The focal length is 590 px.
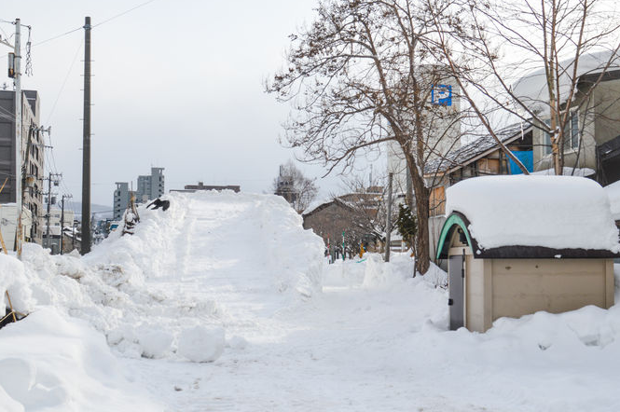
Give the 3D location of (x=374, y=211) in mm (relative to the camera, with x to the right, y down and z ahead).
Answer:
(5528, 441, 50197)

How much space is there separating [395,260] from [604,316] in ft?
50.1

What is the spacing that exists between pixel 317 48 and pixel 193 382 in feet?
45.0

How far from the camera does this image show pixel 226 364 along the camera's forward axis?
368 inches

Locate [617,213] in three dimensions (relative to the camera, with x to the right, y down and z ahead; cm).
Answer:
(732, 19, 1382)

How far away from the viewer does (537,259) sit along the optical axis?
9386 millimetres

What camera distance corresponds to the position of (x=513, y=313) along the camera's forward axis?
9.37 metres

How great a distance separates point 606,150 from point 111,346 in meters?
14.4

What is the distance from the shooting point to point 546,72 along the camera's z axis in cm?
1477

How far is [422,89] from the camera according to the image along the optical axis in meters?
17.4

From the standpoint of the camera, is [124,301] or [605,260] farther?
[124,301]

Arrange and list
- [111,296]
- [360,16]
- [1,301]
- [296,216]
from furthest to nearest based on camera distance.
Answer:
1. [296,216]
2. [360,16]
3. [111,296]
4. [1,301]

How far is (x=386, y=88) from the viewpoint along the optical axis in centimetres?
1893

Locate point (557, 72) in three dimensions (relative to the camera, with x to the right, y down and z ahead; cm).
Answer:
(613, -332, 1447)

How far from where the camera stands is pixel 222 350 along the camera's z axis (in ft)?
32.2

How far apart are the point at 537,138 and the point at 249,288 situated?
12589 mm

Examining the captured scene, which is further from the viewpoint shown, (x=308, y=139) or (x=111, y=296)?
(x=308, y=139)

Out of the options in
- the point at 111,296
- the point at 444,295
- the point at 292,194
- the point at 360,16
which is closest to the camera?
the point at 111,296

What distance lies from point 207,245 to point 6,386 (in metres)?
15.5

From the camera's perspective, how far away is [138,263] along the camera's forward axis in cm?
1819

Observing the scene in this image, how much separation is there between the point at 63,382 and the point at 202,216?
18426 mm

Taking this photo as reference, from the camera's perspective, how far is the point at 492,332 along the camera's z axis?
9.17 metres

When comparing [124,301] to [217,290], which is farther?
[217,290]
